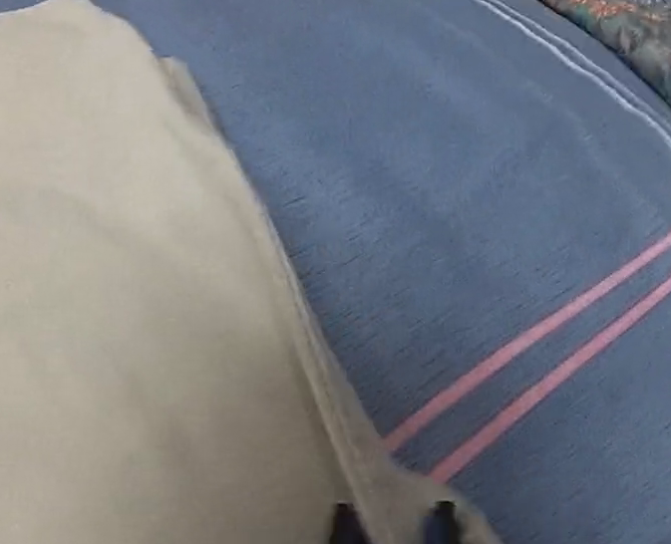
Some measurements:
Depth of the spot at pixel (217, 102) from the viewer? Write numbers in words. twenty centimetres
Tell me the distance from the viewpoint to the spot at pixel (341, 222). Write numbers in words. eighteen centimetres
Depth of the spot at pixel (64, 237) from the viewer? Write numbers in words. fourteen centimetres
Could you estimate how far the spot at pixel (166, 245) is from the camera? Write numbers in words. fifteen centimetres
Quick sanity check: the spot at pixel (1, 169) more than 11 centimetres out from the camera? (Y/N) Y
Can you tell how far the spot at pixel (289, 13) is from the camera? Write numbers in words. twenty-six centimetres
